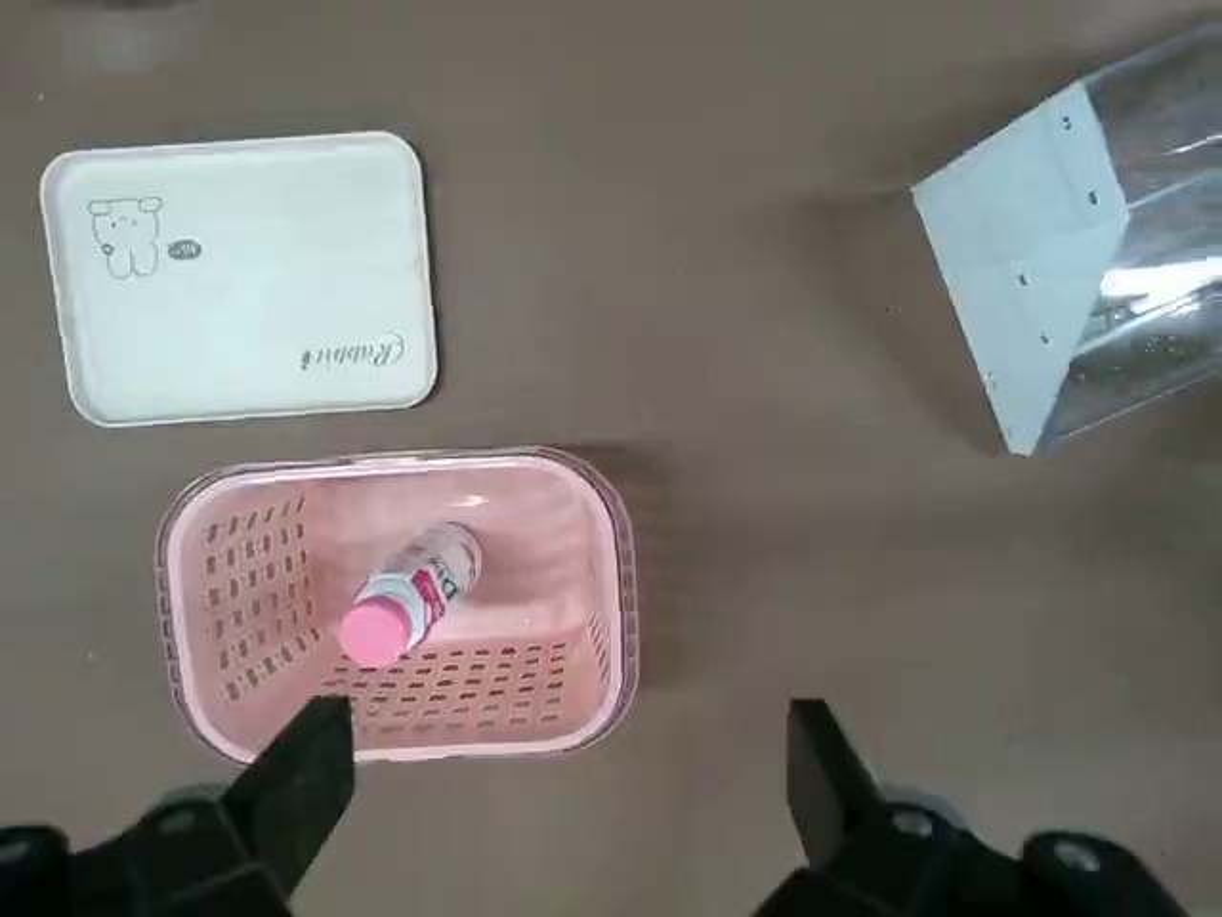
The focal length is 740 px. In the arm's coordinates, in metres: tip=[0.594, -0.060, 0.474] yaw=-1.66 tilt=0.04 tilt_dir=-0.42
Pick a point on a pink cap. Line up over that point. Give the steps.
Pink cap: at (375, 631)
Going straight down, the gripper lands at: (602, 509)
Gap right in the image: about -0.133 m
Gap up in the image: about -0.069 m
Image right, in the arm's axes = (cos(yaw), sin(yaw)) = (cos(-1.66), sin(-1.66)) = (-0.089, -0.996)
Image up, in the arm's axes = (-sin(yaw), cos(yaw)) = (0.996, -0.089)
Move = gap right * image right + gap up * image up = -0.133 * (-0.089, -0.996) + (-0.069) * (0.996, -0.089) = (-0.057, 0.139) m
Target = tip + move = (0.594, -0.060) + (-0.057, 0.139) = (0.537, 0.079) m
Distance to move = sqrt((-0.057)^2 + 0.139^2) = 0.150 m
Lined up before the move (within 0.02 m)? 0.150 >= 0.02, so no
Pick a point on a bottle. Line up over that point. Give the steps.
Bottle: at (430, 574)
Going straight down, the gripper lands at: (602, 509)
Gap right in the image: about -0.116 m
Gap up in the image: about -0.050 m
Image right, in the arm's axes = (cos(yaw), sin(yaw)) = (cos(-1.66), sin(-1.66)) = (-0.089, -0.996)
Image up, in the arm's axes = (-sin(yaw), cos(yaw)) = (0.996, -0.089)
Move = gap right * image right + gap up * image up = -0.116 * (-0.089, -0.996) + (-0.050) * (0.996, -0.089) = (-0.039, 0.120) m
Target = tip + move = (0.594, -0.060) + (-0.039, 0.120) = (0.555, 0.060) m
Distance to move = sqrt((-0.039)^2 + 0.120^2) = 0.126 m
Lined up before the move (within 0.02 m)? 0.126 >= 0.02, so no
